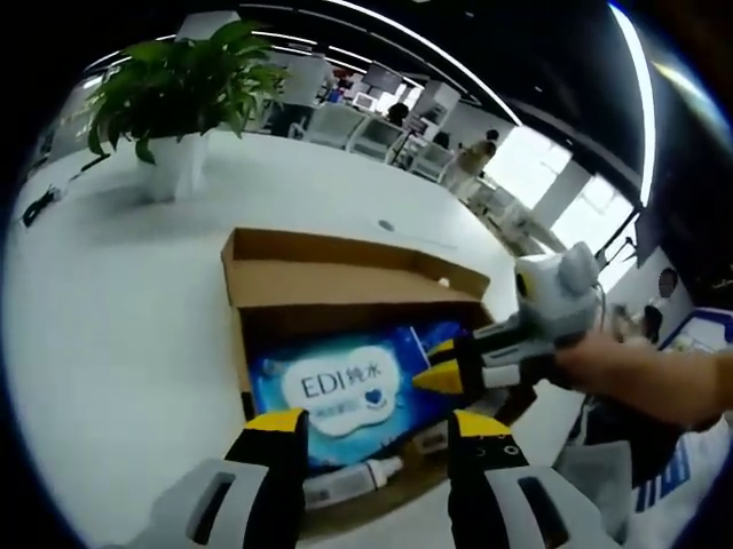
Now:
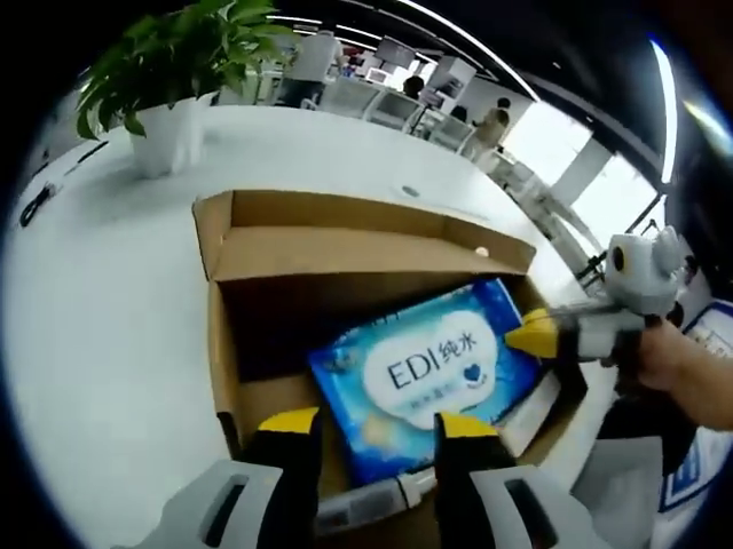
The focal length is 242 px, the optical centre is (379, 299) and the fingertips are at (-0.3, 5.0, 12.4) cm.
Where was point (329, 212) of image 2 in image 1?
[321, 249]
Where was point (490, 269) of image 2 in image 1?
[448, 298]
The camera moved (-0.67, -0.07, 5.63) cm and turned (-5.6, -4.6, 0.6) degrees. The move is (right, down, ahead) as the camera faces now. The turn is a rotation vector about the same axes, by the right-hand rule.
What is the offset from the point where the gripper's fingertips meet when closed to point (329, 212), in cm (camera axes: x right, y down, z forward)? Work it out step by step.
Same point in image 1: (321, 249)
Lens distortion: too large to triangulate
Estimated depth ≈ 26.0 cm
Right of the camera ≈ -5.7 cm
Down from the camera ≈ -10.0 cm
Offset = (right, down, depth) - fingertips = (-5.7, -10.0, 26.0) - (-0.3, 5.0, 12.4) = (-5.4, -15.0, 13.6) cm
If I closed now, would that point be between the fingertips? no
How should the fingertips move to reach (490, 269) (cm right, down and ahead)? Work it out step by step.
Same point in image 1: (448, 298)
Lens distortion: too large to triangulate
Estimated depth ≈ 21.4 cm
Right of the camera ≈ 10.7 cm
Down from the camera ≈ -2.9 cm
Offset = (right, down, depth) - fingertips = (10.7, -2.9, 21.4) - (-0.3, 5.0, 12.4) = (11.0, -7.9, 9.0) cm
If I closed now, would that point be between the fingertips? no
